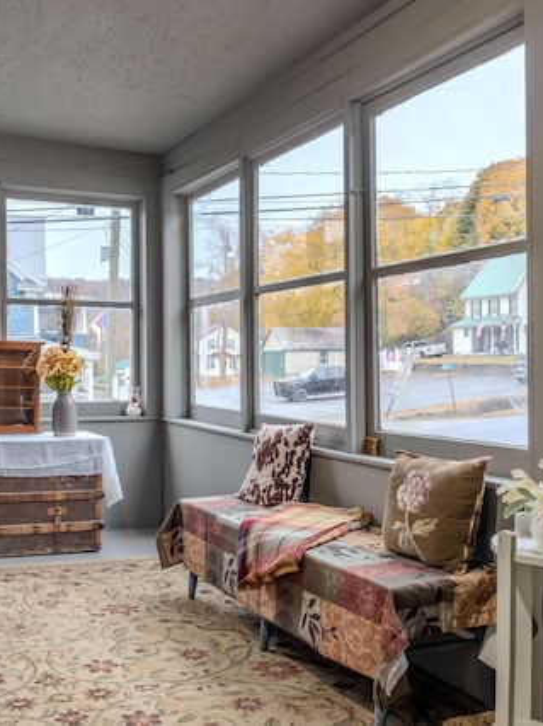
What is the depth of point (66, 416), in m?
5.297
